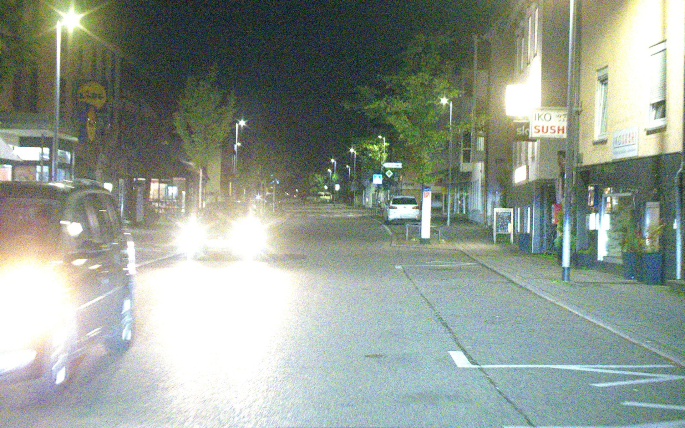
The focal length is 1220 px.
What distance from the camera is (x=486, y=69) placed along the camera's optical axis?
2170 inches

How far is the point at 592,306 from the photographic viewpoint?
56.0 feet

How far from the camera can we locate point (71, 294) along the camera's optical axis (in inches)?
373

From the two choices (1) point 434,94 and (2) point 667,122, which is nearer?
(2) point 667,122

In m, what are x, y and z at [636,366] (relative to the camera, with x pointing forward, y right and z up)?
(11.37, 2.75, -1.45)

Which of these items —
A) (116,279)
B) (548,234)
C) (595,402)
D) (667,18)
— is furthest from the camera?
(548,234)

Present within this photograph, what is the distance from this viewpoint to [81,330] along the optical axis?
948cm

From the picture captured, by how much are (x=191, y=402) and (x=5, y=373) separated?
140 cm

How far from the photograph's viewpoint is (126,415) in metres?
8.64

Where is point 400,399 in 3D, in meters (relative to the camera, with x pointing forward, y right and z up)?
(9.44, 0.47, -1.46)

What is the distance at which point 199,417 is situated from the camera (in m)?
8.63

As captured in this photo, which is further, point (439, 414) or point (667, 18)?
point (667, 18)

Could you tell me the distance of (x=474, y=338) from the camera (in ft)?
44.5

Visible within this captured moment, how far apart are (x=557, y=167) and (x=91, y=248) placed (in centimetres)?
2466

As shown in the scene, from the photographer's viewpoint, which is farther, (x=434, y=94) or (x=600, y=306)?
(x=434, y=94)

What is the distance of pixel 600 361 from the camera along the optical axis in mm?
11657

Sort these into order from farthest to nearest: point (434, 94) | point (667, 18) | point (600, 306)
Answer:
point (434, 94), point (667, 18), point (600, 306)

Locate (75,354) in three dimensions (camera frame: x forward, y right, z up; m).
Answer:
(9.41, -2.04, -1.11)

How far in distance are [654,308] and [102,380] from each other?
30.2 ft

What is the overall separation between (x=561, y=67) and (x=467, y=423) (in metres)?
26.0

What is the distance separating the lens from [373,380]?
411 inches

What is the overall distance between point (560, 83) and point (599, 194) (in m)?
7.11

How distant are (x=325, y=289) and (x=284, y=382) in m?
10.4
